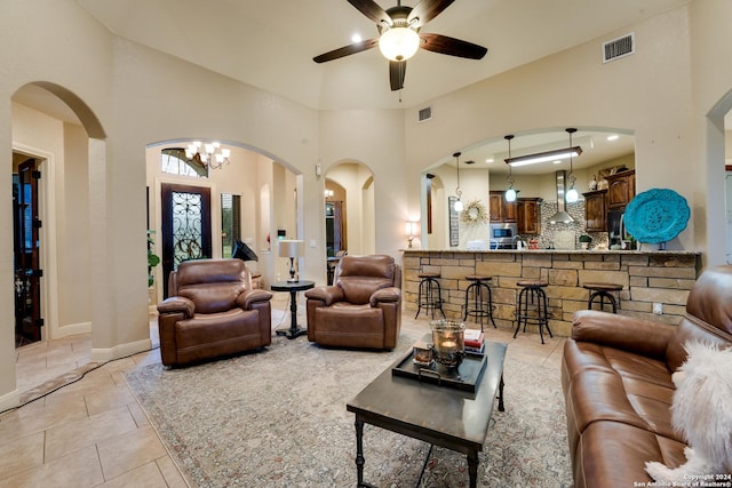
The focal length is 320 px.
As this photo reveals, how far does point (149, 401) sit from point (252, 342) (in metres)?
1.06

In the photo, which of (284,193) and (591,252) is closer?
(591,252)

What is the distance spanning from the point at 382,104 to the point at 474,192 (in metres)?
3.68

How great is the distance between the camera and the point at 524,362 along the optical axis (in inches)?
123

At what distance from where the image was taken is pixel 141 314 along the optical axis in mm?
3645

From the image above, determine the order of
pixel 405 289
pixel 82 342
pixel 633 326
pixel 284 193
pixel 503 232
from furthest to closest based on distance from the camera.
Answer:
1. pixel 503 232
2. pixel 284 193
3. pixel 405 289
4. pixel 82 342
5. pixel 633 326

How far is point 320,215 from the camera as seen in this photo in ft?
18.4

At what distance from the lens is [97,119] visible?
3.25 m

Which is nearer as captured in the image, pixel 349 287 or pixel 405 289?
pixel 349 287

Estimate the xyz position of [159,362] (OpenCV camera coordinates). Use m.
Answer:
(-2.10, 1.21, 3.25)

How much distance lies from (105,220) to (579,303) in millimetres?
5505

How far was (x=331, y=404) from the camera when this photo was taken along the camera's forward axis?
2.38 metres

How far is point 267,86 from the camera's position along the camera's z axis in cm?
488

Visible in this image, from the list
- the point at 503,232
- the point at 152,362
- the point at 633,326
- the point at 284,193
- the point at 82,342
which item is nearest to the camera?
the point at 633,326

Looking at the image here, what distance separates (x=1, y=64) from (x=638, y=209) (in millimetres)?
5845

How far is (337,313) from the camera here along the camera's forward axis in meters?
3.53

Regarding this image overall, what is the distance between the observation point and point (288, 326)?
179 inches

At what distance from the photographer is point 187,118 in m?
4.04

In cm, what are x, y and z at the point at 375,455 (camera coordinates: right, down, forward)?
(5, 118, 179)

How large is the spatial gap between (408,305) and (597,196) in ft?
18.3

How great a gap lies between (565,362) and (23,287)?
6.45 m

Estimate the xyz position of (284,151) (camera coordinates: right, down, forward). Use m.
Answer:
(-1.33, -1.50, 5.18)
